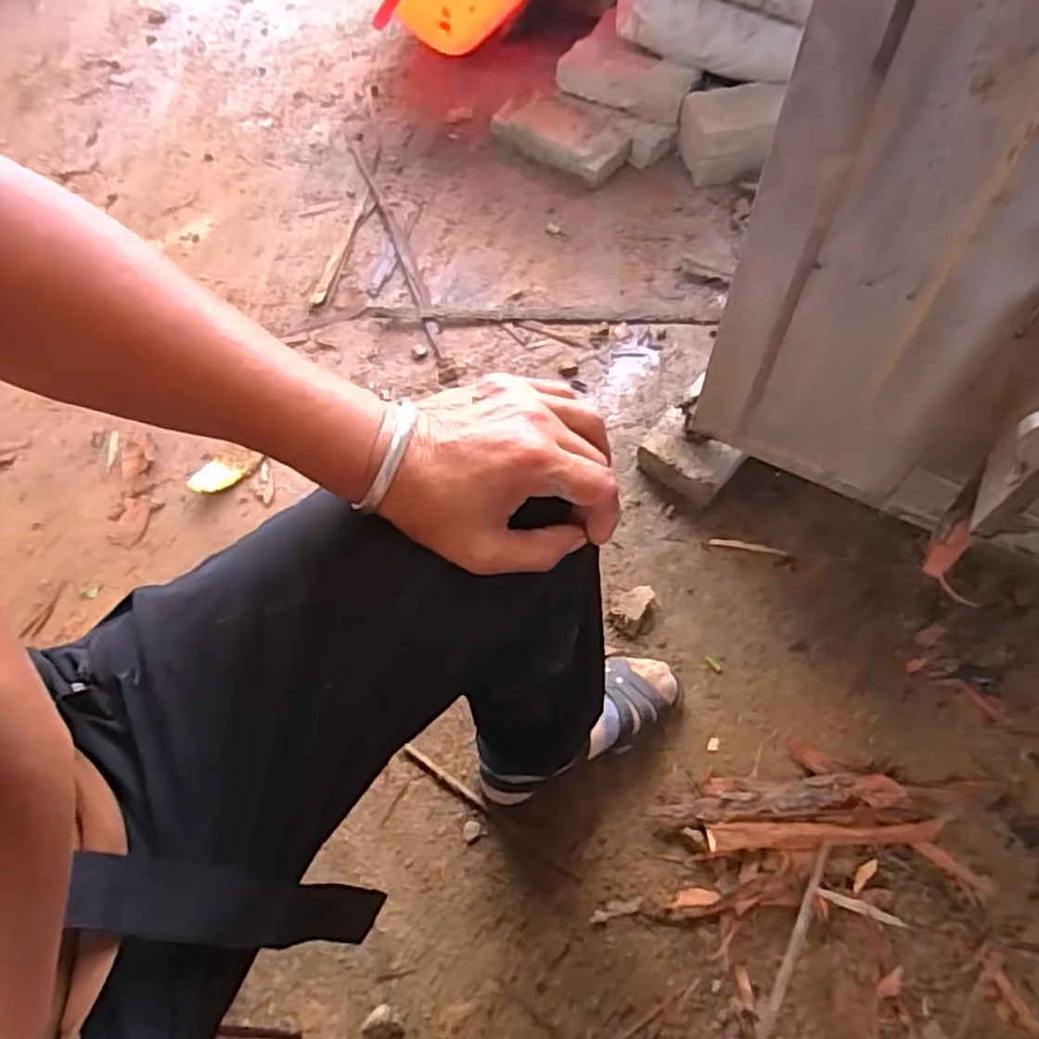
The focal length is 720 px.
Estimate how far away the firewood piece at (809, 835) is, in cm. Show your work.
Edge pixels: (707, 840), (943, 826)
Actual span ~ 23.2 cm
Span in pixels = sqrt((943 - 707)**2 + (840 - 826)**2) = 236 px
Depth = focal length * actual span / span in pixels = 720 * 23.2 / 236 = 70.8 cm
